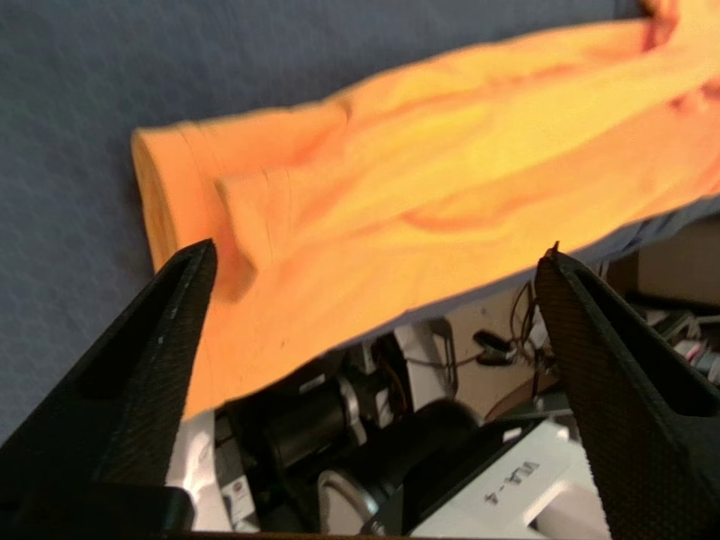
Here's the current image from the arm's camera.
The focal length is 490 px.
Q1. When you look at this picture and think about how far things are from the camera, which would you say is nearer, point 228,126 or point 525,505?
A1. point 228,126

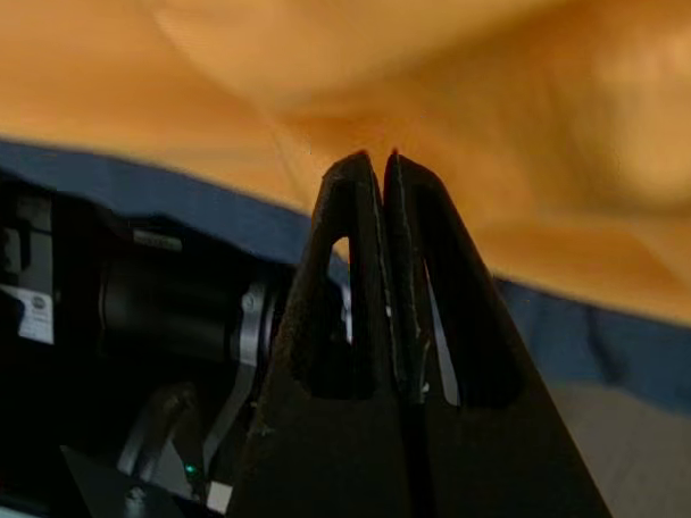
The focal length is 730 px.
Q2. When you look at this picture and think about how far things are from the camera, which would you say is nearer, point 318,40 or point 677,399?
A2. point 318,40

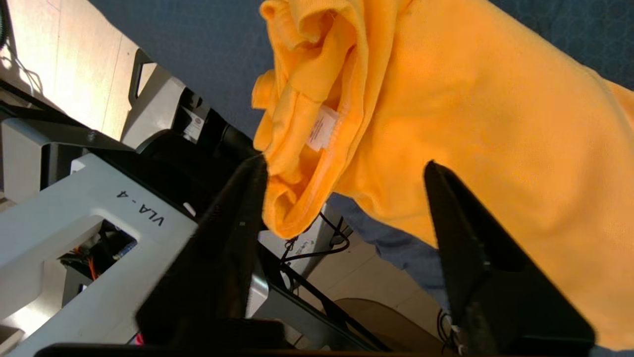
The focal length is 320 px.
Q3. When you look at this picture and think about how far things are from the camera, which would you say is nearer, point 70,201 or point 169,195?
A3. point 70,201

